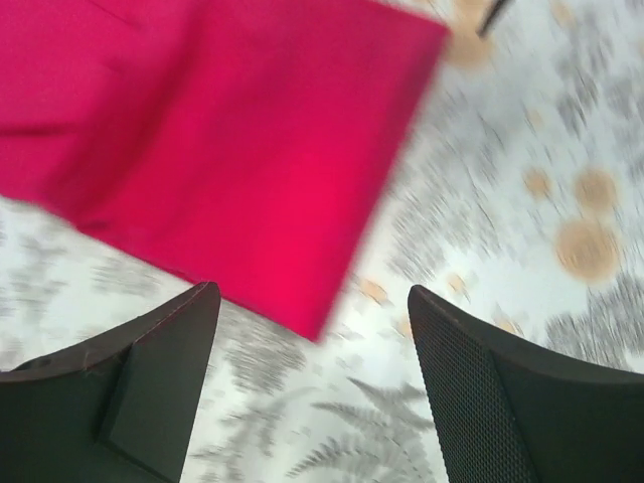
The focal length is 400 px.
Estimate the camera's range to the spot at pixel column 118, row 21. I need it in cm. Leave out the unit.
30.1

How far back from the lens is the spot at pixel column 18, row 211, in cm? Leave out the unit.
28.3

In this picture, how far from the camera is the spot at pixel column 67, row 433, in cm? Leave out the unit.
6.1

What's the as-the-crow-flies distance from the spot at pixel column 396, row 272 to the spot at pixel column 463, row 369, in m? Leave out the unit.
0.167

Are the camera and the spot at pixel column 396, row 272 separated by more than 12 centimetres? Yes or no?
Yes.

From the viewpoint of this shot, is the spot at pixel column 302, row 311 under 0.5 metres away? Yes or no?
Yes.

